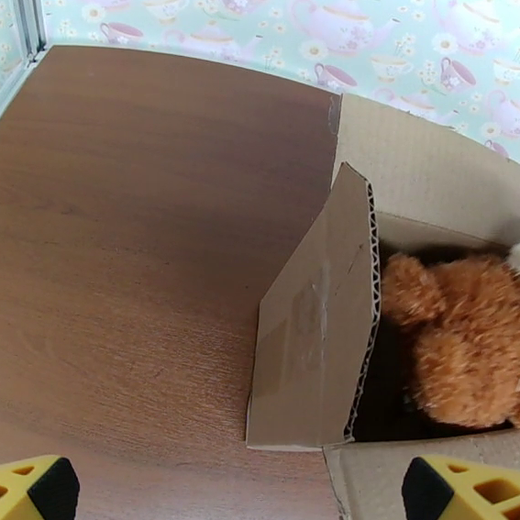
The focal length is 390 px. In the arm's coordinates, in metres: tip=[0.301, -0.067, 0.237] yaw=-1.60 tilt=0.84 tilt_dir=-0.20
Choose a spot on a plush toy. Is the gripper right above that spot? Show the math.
Plush toy: at (496, 356)
Going straight down, the gripper lands at: (190, 438)
Gap right in the image ≈ 0.138 m
Gap up in the image ≈ 0.038 m
Image right, in the arm's axes = (cos(yaw), sin(yaw)) = (cos(-1.60), sin(-1.60)) = (-0.029, -1.000)
Image up, in the arm's axes = (-sin(yaw), cos(yaw)) = (1.000, -0.029)
Move = gap right × image right + gap up × image up = 0.138 × (-0.029, -1.000) + 0.038 × (1.000, -0.029) = (0.034, -0.139) m
New position = tip + move = (0.301, -0.067) + (0.034, -0.139) = (0.335, -0.206) m
Length of the move = √(0.034² + (-0.139)²) = 0.143 m
Lined up (within 0.02 m)? 0.143 ≥ 0.02, so no
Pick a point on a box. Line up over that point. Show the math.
Box: at (414, 183)
Going straight down, the gripper lands at: (190, 438)
Gap right in the image ≈ 0.112 m
Gap up in the image ≈ 0.144 m
Image right, in the arm's axes = (cos(yaw), sin(yaw)) = (cos(-1.60), sin(-1.60)) = (-0.029, -1.000)
Image up, in the arm's axes = (-sin(yaw), cos(yaw)) = (1.000, -0.029)
Move = gap right × image right + gap up × image up = 0.112 × (-0.029, -1.000) + 0.144 × (1.000, -0.029) = (0.141, -0.116) m
New position = tip + move = (0.301, -0.067) + (0.141, -0.116) = (0.442, -0.183) m
Length of the move = √(0.141² + (-0.116)²) = 0.183 m
Already lined up (within 0.02 m)? 0.183 ≥ 0.02, so no
